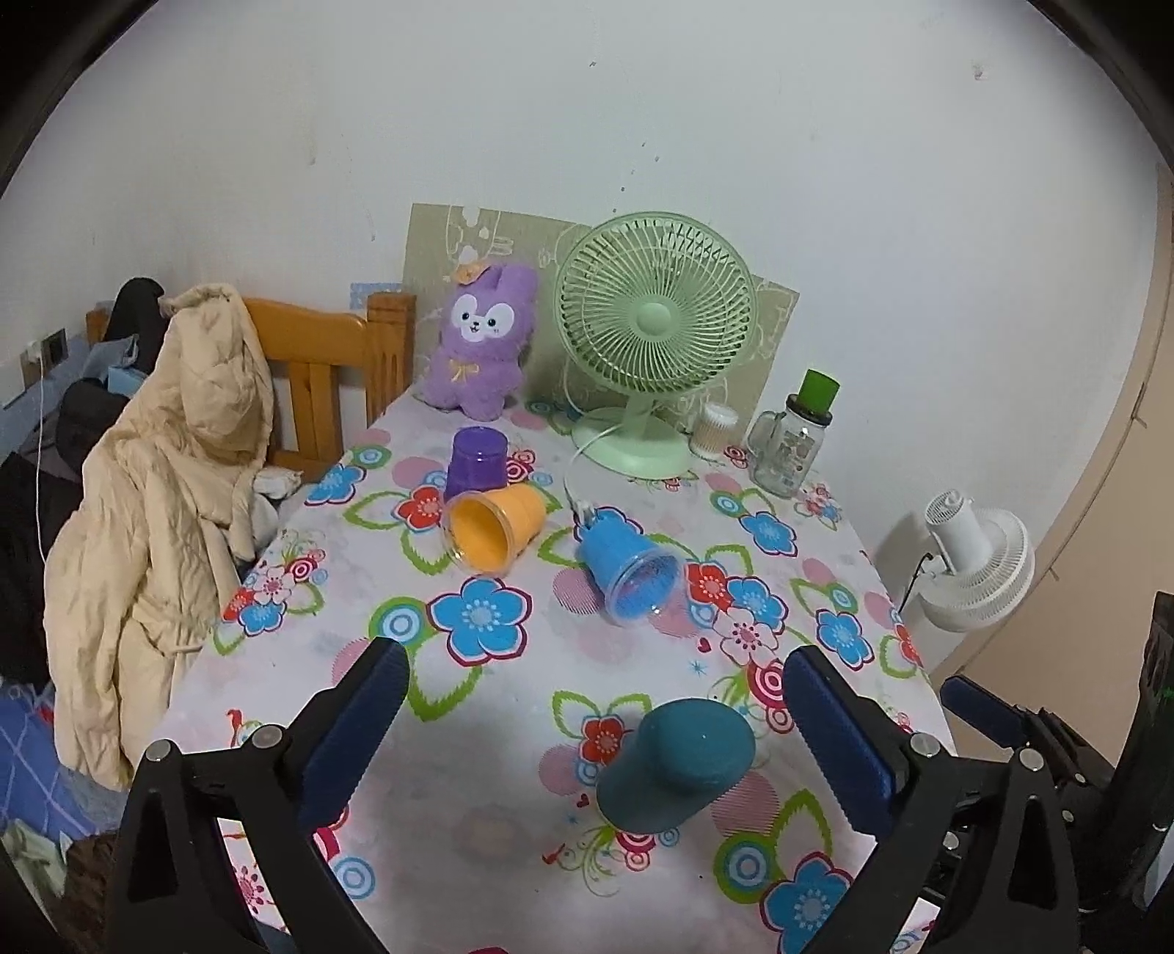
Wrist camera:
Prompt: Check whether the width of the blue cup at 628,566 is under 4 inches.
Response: yes

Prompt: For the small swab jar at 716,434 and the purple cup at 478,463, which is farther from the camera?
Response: the small swab jar

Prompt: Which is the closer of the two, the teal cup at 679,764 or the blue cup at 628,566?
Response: the teal cup

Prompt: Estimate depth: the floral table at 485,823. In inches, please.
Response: 9.0 inches

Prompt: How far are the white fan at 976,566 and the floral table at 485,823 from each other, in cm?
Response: 91.5 centimeters

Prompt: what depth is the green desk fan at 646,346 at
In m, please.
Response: 0.450 meters

